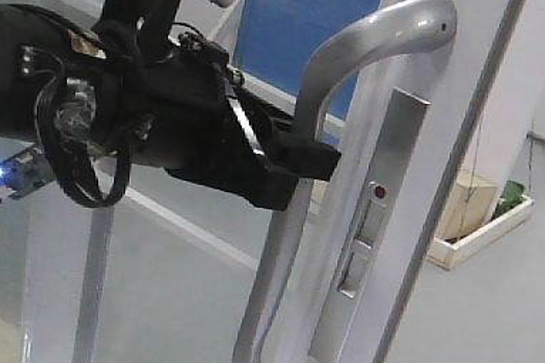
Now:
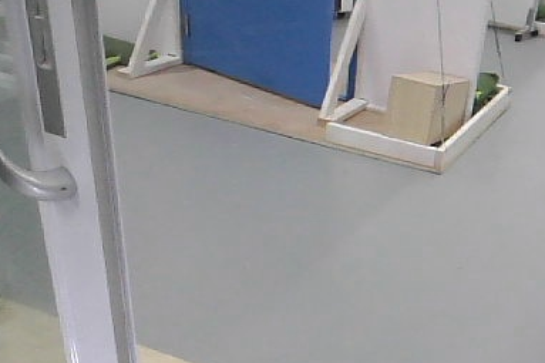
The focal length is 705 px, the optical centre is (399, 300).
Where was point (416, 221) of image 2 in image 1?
[413, 314]
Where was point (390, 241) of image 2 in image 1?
hidden
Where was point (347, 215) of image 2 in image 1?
hidden
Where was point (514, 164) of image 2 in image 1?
[522, 278]
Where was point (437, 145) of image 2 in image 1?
[451, 242]
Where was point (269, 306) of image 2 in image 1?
out of view
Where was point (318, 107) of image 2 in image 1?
hidden
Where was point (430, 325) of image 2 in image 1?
out of view
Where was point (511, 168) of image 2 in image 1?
[518, 281]
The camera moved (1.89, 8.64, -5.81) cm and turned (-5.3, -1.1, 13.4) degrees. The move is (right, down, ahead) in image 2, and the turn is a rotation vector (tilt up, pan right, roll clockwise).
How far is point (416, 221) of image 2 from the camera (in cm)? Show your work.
Match in image 1: (413, 314)
Lens distortion: small
With the camera's turn undone = (413, 314) rotated by (5.3, 1.1, -13.4) degrees = (422, 244)
Parallax in y = 244 − 221 = 23 px
Pixels from centre = 244 − 300 = -56 px
Depth = (focal length × move down − pixels from centre × move ahead) / parallax = (705 × 8.64 − (-56) × (-5.81)) / 23 = (6091.2 − 325.36) / 23 = 5765.84 / 23 = 250.7 cm
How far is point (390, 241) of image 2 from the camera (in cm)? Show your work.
Match in image 1: hidden, so can't triangulate
Depth ≈ 235.3 cm
